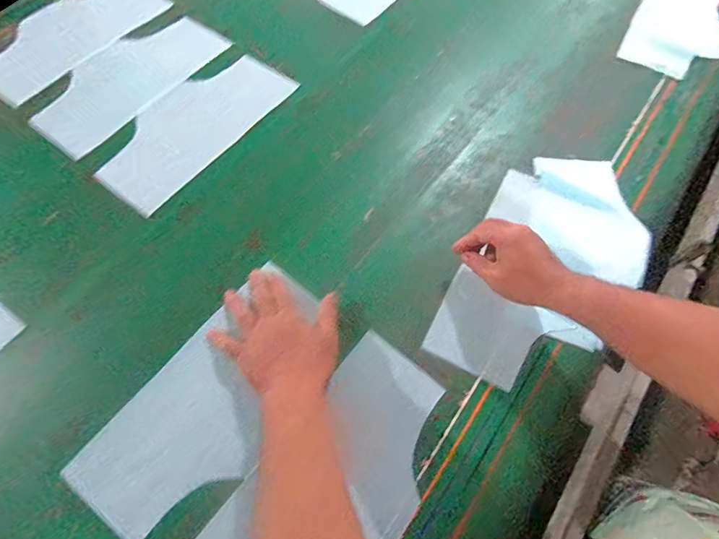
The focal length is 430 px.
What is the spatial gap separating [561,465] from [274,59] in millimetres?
772

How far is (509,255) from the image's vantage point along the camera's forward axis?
0.478 m

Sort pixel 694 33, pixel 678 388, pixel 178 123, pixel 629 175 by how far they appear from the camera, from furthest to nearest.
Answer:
pixel 694 33 > pixel 178 123 > pixel 629 175 > pixel 678 388

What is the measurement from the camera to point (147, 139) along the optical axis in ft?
2.319

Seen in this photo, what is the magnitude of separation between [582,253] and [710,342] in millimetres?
249

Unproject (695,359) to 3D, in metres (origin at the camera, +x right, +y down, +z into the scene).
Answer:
(0.316, 0.084, 0.381)

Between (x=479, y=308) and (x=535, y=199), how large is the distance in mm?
202

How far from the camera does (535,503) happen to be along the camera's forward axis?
479 mm

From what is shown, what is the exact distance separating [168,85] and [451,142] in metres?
0.496

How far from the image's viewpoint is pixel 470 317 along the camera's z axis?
0.563m

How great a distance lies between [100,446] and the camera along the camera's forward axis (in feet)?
1.692

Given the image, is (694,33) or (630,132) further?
(694,33)

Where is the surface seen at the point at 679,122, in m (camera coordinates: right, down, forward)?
(0.561, -0.258, 0.711)

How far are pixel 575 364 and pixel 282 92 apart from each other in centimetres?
63.0

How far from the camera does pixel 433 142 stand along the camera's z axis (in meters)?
0.685

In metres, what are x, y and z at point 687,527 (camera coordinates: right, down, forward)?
(0.264, 0.207, 0.326)

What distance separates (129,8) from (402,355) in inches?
32.69

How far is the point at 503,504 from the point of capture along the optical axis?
47.9 cm

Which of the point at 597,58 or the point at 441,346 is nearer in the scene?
the point at 441,346

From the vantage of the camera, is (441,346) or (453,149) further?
(453,149)

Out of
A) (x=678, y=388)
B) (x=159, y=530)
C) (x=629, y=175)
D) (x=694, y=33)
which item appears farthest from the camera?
(x=694, y=33)

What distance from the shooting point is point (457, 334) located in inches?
21.75

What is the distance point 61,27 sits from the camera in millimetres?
796
